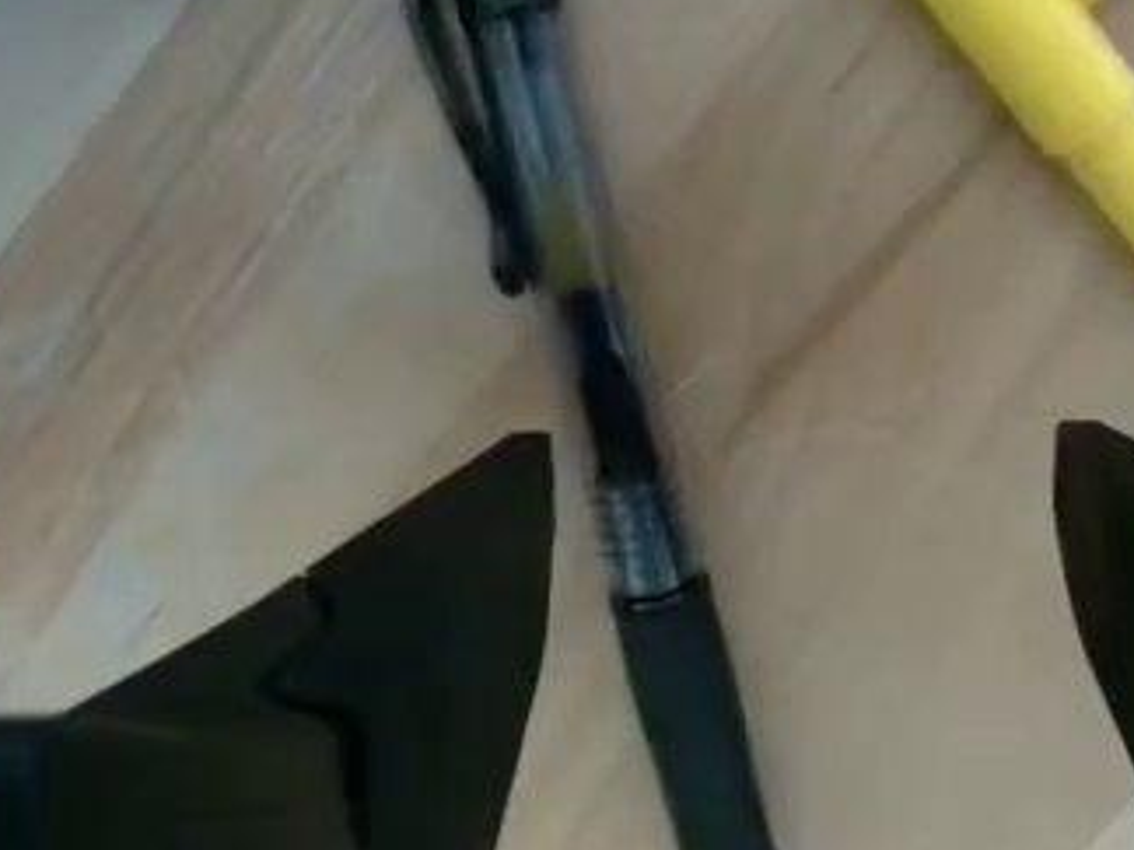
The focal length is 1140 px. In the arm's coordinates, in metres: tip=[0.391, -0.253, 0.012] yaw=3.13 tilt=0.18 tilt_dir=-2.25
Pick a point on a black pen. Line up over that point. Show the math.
Black pen: at (558, 271)
Where the gripper would land: (772, 423)
Error right in the picture ≈ -0.022 m
Error up in the picture ≈ 0.018 m
Picture right, in the arm's axes = (cos(yaw), sin(yaw)) = (cos(3.13), sin(3.13)) = (-1.000, 0.012)
Picture up, in the arm's axes = (-sin(yaw), cos(yaw)) = (-0.012, -1.000)
Move = error right × picture right + error up × picture up = -0.022 × (-1.000, 0.012) + 0.018 × (-0.012, -1.000) = (0.022, -0.018) m
New position = tip + move = (0.391, -0.253) + (0.022, -0.018) = (0.413, -0.271) m
Length of the move = √(0.022² + (-0.018)²) = 0.028 m
Lined up to begin with (within 0.02 m)? 0.028 ≥ 0.02, so no
